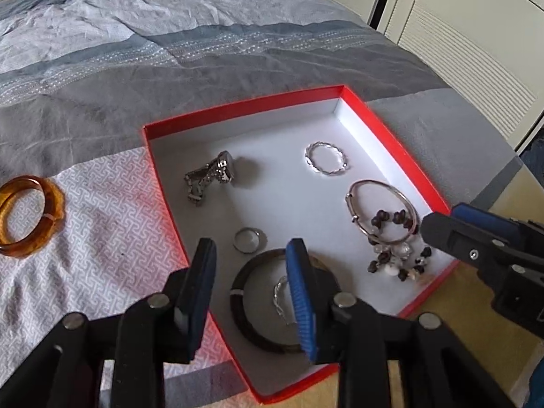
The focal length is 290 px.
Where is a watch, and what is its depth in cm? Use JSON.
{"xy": [211, 174], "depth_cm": 22.9}
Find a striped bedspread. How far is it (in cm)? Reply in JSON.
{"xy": [92, 43], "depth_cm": 37.2}
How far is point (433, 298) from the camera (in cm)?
18.7
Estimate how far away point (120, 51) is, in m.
0.353
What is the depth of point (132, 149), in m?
0.238
